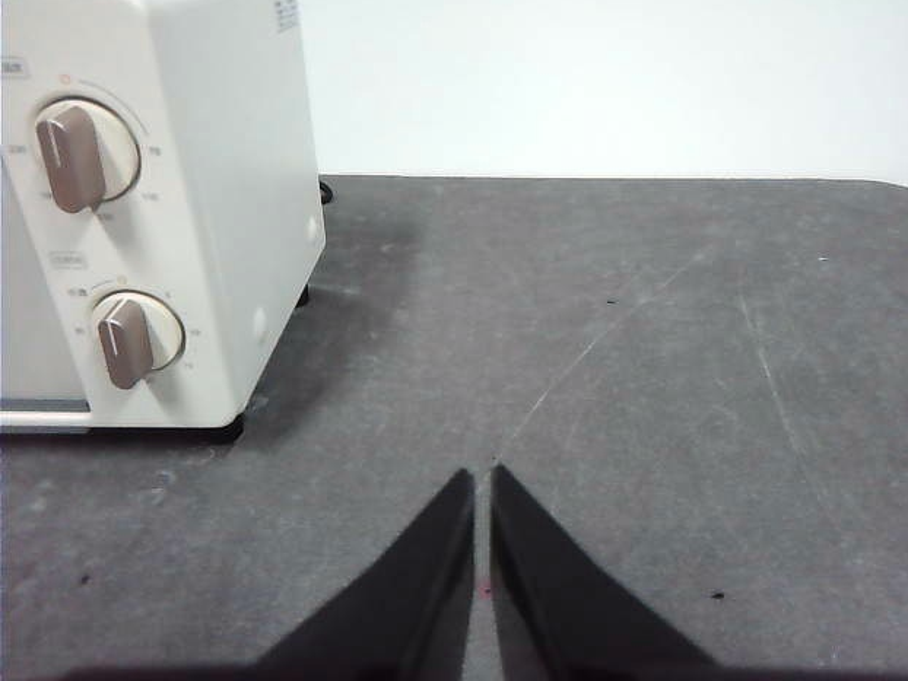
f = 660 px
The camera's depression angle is 31°.
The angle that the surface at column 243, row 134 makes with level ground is 90°.
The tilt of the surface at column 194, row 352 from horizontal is 90°.
